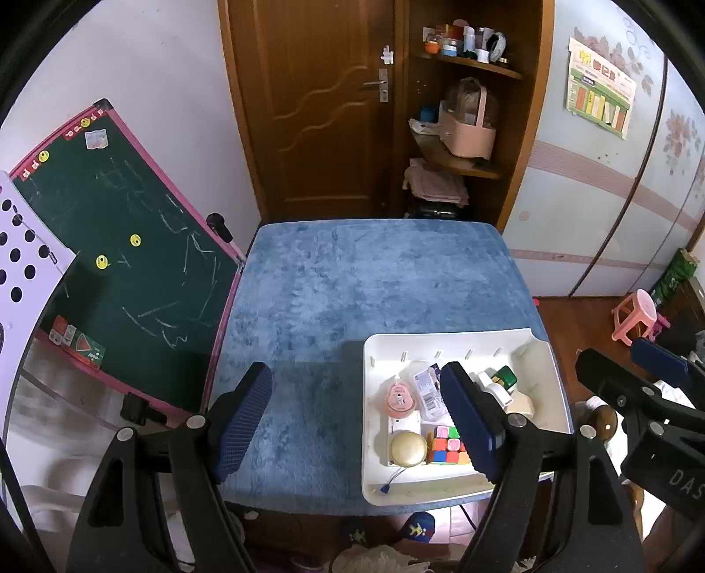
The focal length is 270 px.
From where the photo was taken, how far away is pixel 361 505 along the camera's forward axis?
304 millimetres

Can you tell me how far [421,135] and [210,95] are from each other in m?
0.991

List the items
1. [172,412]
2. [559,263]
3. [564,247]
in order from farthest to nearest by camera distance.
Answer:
1. [559,263]
2. [564,247]
3. [172,412]

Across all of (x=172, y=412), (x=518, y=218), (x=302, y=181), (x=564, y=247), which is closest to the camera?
(x=172, y=412)

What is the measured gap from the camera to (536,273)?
116.4 centimetres

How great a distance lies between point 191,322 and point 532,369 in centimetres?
73.3

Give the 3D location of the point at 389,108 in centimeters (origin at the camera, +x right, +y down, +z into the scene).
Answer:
(18.3, -94.7, 113.4)

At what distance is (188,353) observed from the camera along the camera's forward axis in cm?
54.0

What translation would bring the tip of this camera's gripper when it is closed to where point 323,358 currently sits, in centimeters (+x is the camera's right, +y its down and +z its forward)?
(-5.2, 7.4, 32.7)

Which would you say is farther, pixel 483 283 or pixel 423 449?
pixel 483 283

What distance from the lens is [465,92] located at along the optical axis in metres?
0.722

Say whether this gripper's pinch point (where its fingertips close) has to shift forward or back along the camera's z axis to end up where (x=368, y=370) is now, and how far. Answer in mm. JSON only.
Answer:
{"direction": "forward", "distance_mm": 280}

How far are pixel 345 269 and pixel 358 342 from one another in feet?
0.581

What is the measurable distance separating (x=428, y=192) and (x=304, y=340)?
3.132 feet

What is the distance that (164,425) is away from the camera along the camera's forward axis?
1.342ft

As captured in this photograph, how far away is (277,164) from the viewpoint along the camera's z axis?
1.403 meters

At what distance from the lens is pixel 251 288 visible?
0.561 metres

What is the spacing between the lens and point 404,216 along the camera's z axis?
4.876 feet

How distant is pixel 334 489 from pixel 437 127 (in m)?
1.320

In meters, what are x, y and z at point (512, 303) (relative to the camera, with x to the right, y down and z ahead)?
(0.343, 0.018, 0.514)

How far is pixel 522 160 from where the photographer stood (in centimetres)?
70.4

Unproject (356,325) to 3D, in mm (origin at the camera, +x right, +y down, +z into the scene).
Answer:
(6, 56, 498)

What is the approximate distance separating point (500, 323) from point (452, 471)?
30.1cm

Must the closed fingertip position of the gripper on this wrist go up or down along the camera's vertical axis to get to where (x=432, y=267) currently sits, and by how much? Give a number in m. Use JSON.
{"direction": "up", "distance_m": 0.097}

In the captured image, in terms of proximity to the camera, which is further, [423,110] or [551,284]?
[551,284]

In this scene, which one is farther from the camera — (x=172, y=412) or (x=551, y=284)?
(x=551, y=284)

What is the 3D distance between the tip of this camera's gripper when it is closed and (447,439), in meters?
0.280
